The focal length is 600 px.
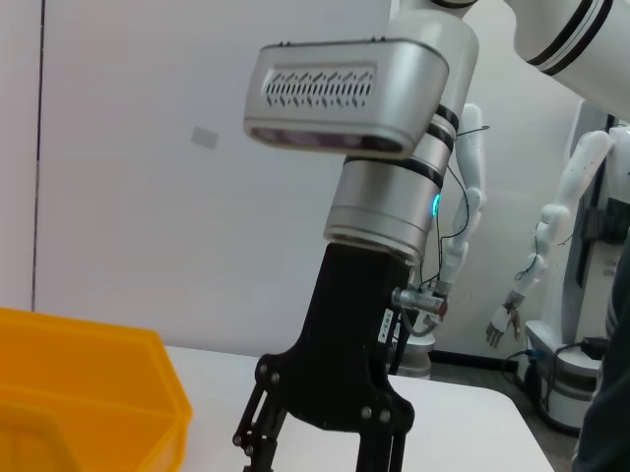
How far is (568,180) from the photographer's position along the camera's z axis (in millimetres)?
2263

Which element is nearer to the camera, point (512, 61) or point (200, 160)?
point (200, 160)

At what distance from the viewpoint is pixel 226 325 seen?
0.752m

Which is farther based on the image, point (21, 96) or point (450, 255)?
point (450, 255)

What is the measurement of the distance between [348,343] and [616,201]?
2261mm

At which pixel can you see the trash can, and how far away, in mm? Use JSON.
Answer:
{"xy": [89, 412], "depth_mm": 462}

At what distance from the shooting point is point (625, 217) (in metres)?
2.260

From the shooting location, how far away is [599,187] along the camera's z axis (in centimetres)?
235.3

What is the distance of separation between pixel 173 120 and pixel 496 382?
2.404m

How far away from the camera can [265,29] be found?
685 mm

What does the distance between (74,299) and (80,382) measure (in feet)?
1.013

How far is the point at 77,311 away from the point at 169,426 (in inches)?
14.05

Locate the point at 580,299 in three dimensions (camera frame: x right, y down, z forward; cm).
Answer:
(109.3, 24.5, 244.0)

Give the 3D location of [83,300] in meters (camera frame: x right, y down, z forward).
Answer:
(-0.279, 0.076, 0.747)

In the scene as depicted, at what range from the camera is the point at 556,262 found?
8.529ft

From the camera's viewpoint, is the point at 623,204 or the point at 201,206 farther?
the point at 623,204

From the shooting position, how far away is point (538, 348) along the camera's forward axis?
2554 mm

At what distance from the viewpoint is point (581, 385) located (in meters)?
2.296
